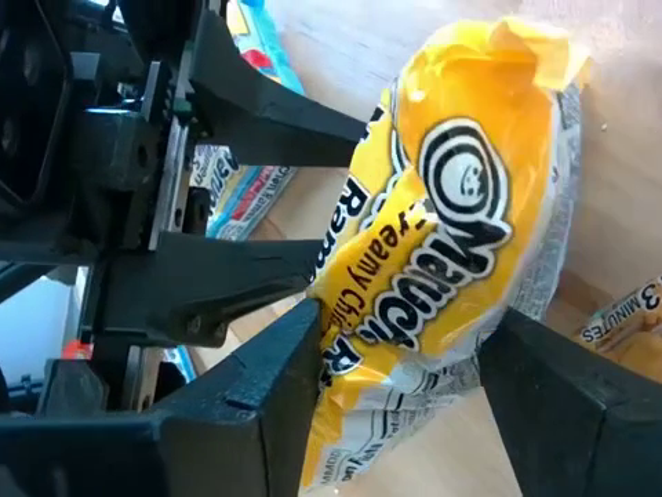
Which has more distance from the camera: the spot at pixel [486, 369] or the spot at pixel [322, 153]? Return JSON.
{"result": "spot at pixel [322, 153]"}
Can you tell me whether the spot at pixel [430, 182] or the spot at pixel [171, 39] is closer to the camera? Return JSON.
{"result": "spot at pixel [430, 182]"}
Let me check the distance from the spot at pixel [157, 358] to the spot at pixel [400, 214]. Give it in centimeters. Return JSON.
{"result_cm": 9.9}
Depth reading at the spot at pixel [400, 214] in centimeters? Return JSON.
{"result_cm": 8.0}
Guess how far the spot at pixel [179, 290] is from the lens. Give it in centimeters. Return JSON.
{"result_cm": 13.4}
How far away does the spot at pixel [157, 358] sit from the point where this was shot in centimeters? Return JSON.
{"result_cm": 14.3}
